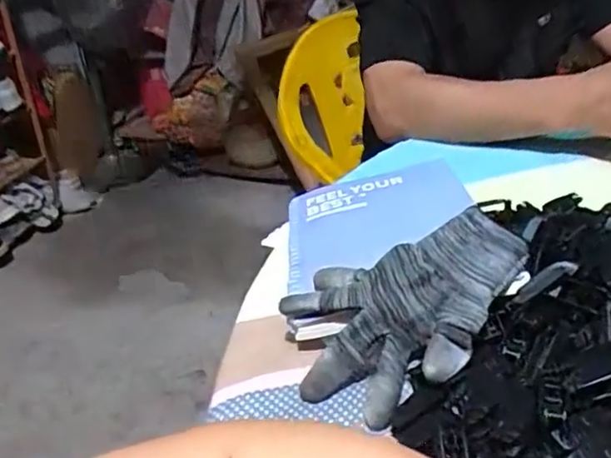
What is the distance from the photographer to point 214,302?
80.04 inches

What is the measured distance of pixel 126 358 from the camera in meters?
2.025

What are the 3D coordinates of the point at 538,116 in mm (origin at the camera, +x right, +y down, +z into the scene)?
(299, -145, 772)

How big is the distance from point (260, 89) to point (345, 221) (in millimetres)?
2090

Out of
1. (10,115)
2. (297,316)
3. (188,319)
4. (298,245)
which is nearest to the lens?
(297,316)

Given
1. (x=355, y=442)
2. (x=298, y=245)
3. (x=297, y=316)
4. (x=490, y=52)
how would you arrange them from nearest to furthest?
(x=355, y=442) → (x=297, y=316) → (x=298, y=245) → (x=490, y=52)

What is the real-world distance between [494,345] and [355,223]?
0.324 metres

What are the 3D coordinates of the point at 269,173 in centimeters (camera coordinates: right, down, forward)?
(-17.6, -26.9, 291.8)

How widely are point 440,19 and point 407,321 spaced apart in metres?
1.012

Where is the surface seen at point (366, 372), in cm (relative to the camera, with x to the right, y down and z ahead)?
(4.2, 9.8, 41.1)

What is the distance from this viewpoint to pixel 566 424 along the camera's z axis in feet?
1.091

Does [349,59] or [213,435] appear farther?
[349,59]

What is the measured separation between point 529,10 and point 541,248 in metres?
0.864

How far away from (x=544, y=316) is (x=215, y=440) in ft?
0.777

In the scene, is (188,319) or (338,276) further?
(188,319)

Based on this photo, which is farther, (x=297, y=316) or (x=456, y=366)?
(x=297, y=316)

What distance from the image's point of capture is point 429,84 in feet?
2.764

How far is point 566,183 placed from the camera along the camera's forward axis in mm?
675

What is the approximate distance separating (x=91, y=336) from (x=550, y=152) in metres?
1.753

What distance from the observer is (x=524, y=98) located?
0.767 m

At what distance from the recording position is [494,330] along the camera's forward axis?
42.2 cm

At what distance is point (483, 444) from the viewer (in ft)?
1.128

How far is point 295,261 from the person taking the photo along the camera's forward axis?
69.3 centimetres
